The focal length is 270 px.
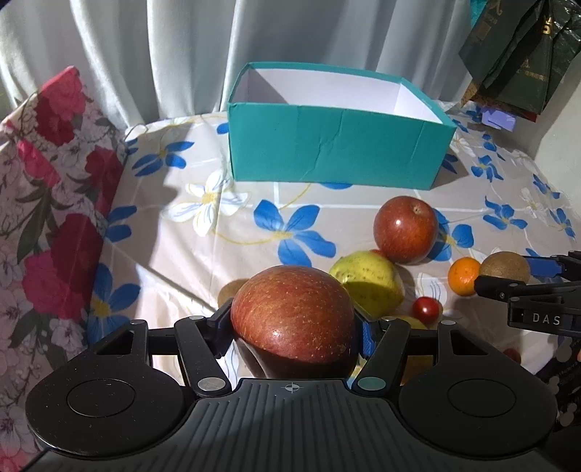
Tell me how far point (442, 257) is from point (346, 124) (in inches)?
7.48

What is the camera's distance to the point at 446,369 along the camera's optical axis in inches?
2.40

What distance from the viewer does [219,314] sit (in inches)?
4.60

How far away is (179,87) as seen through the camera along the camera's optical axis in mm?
410

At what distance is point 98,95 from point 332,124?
44.6 cm

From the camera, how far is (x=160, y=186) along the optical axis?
0.334 meters

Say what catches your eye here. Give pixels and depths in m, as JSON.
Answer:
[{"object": "large red apple", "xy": [292, 320], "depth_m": 0.097}, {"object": "orange", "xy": [463, 276], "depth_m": 0.232}, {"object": "flowered tablecloth", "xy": [182, 232], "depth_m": 0.286}]

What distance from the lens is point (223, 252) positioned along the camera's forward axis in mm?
272

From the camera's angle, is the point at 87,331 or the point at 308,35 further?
the point at 308,35

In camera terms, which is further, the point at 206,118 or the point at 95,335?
the point at 206,118

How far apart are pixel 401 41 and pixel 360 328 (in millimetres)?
637

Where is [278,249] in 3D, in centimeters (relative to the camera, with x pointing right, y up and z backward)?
(-1.3, -1.1, -28.0)

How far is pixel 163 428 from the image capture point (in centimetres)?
4.2

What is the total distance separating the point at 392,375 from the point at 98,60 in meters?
0.539

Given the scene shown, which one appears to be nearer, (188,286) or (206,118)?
(188,286)

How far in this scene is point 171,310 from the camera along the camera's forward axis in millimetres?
226

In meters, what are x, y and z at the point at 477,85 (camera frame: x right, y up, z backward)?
(0.398, 0.329, -0.405)

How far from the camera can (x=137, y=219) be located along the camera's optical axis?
29.5cm
